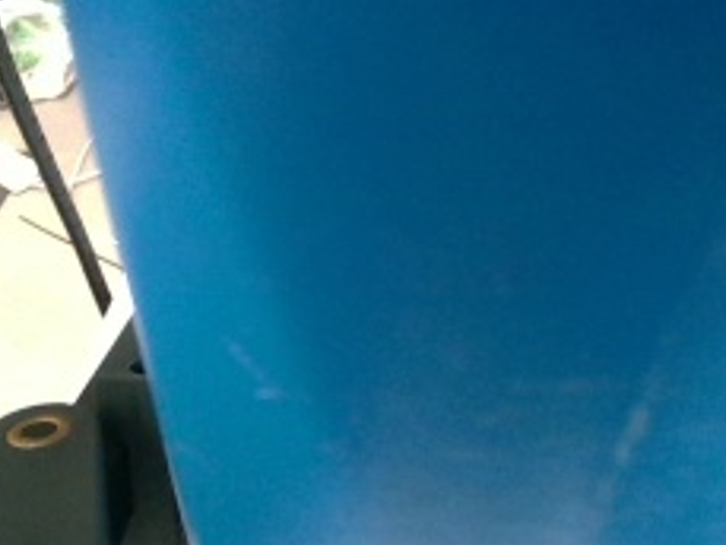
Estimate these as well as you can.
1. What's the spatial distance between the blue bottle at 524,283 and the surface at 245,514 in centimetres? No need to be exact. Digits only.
4
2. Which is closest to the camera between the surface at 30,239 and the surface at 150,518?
surface at 150,518
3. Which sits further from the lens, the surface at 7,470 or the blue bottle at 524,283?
surface at 7,470
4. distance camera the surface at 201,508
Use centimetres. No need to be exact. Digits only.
7
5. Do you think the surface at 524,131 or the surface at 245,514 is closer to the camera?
surface at 524,131
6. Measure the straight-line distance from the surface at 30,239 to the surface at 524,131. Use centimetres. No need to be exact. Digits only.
160
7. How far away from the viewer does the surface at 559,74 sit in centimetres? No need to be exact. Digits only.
4
